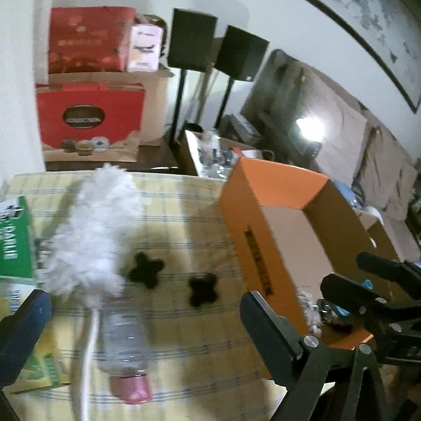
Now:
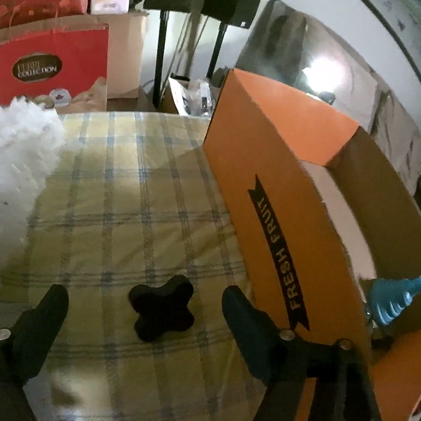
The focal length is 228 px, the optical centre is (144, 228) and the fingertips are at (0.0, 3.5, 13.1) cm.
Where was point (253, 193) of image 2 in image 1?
[247, 233]
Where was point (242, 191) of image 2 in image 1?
[241, 232]
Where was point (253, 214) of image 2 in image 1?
[246, 244]
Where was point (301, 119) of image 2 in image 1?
[284, 181]
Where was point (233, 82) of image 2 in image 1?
[239, 170]
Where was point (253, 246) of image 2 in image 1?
[246, 261]
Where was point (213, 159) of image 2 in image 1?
[224, 211]
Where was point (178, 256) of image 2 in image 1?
[206, 266]
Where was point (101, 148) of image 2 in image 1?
[157, 201]
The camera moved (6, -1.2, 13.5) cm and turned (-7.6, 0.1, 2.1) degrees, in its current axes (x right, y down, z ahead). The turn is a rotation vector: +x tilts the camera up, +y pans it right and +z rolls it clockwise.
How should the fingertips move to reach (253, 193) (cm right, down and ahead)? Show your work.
In image 1: (247, 233)
Lens distortion: too large to triangulate
Depth ≈ 14.1 cm
Right of the camera ≈ 7.4 cm
Down from the camera ≈ -2.3 cm
From the fingertips = (right, down, depth) - fingertips = (7.4, -2.3, 14.1) - (0.0, 3.5, 13.1) = (7.4, -5.8, 1.0) cm
Would closing now pinch that exact spot? no
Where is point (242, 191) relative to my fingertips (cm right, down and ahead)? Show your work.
In image 1: (241, 232)
Lens distortion: small
With the camera's turn undone = (241, 232) rotated by (7.6, -0.1, -2.1) degrees = (241, 198)
Disparity in y = 198 - 191 = 7 px, too small to triangulate
Depth ≈ 15.7 cm
Right of the camera ≈ 7.3 cm
Down from the camera ≈ -2.7 cm
From the fingertips = (right, down, depth) - fingertips = (7.3, -2.7, 15.7) - (0.0, 3.5, 13.1) = (7.3, -6.2, 2.6) cm
Would closing now pinch that exact spot? no
